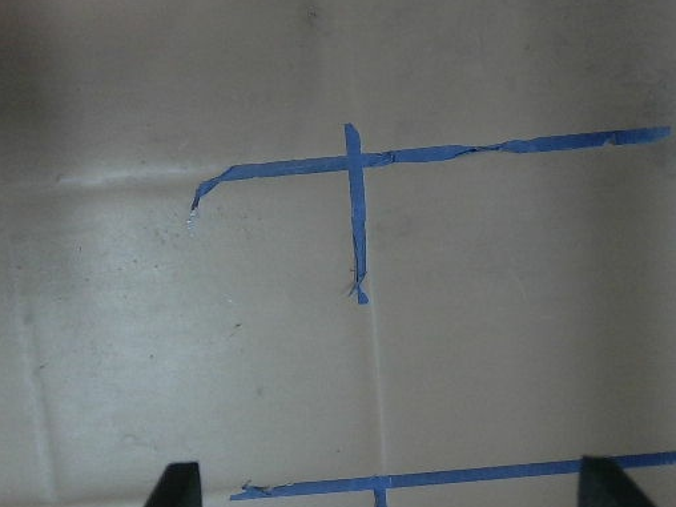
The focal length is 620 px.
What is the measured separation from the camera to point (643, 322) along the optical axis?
45.2 cm

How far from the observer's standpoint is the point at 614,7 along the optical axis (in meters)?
0.42

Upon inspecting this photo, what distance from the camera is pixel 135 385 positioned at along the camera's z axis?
0.46m

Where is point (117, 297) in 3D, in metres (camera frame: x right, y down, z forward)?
(-0.159, 0.032, 0.449)

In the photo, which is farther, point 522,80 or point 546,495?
point 546,495

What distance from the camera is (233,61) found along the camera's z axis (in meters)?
0.42

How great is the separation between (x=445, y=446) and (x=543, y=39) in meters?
0.30

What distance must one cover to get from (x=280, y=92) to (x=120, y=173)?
0.413 ft

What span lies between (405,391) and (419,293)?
75 millimetres

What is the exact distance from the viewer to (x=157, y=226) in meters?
0.44

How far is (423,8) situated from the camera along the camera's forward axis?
0.42 m

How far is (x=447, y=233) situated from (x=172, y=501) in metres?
0.34

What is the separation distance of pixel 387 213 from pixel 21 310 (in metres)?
0.27

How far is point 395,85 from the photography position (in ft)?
1.40

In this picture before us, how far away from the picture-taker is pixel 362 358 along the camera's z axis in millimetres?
456

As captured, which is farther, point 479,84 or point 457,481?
point 457,481

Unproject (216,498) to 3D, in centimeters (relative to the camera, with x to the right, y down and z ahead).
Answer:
(-9.3, 18.7, 47.3)

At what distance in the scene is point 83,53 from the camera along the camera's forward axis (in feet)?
1.39

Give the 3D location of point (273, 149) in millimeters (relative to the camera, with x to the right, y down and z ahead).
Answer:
(-45, -73, 432)

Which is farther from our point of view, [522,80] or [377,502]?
[377,502]

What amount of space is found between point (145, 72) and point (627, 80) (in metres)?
0.33
